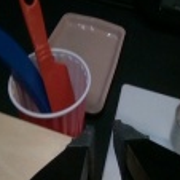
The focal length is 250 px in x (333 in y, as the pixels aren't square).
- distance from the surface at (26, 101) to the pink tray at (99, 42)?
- 244mm
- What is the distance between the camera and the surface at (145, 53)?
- 507mm
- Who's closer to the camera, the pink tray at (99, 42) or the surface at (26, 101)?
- the surface at (26, 101)
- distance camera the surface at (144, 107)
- 419mm
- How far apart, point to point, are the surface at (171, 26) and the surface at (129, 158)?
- 496mm
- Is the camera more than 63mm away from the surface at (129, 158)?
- yes
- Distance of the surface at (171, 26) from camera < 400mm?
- no
